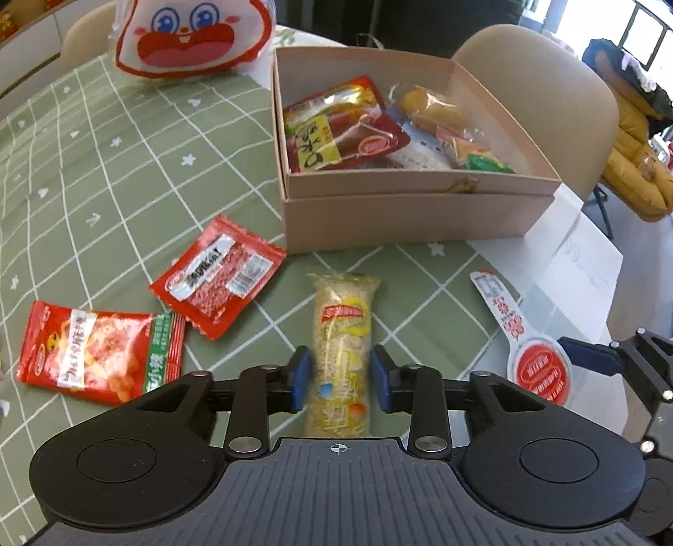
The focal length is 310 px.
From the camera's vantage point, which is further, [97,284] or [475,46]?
[475,46]

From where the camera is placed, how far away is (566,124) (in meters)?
0.43

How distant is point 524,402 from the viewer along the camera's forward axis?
0.239 feet

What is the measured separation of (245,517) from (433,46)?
7.634 ft

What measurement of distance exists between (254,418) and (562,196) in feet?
1.14

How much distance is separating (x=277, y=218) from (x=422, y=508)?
204 mm

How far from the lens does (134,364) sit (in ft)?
0.49

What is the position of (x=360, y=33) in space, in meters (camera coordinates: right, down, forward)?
(0.174, -1.830, 1.833)

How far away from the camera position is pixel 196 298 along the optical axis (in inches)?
6.96

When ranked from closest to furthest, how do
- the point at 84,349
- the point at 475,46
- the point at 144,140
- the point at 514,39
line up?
1. the point at 84,349
2. the point at 144,140
3. the point at 514,39
4. the point at 475,46

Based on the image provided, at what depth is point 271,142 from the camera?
26.2cm

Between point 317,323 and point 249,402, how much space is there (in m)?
0.09

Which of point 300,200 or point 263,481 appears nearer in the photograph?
point 263,481

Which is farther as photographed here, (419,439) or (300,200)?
(300,200)

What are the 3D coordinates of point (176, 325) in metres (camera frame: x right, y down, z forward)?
(-0.096, 0.029, 0.169)

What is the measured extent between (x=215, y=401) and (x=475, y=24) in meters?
2.14

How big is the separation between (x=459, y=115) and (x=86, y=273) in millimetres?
347

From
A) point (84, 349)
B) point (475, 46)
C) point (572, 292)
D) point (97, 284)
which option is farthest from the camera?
point (475, 46)

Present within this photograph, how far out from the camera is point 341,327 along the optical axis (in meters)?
0.16

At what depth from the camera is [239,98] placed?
0.979ft

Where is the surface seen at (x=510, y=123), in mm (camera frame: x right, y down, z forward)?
(153, -135, 223)

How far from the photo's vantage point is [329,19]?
5.558 feet

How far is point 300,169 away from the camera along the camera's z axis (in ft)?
0.74
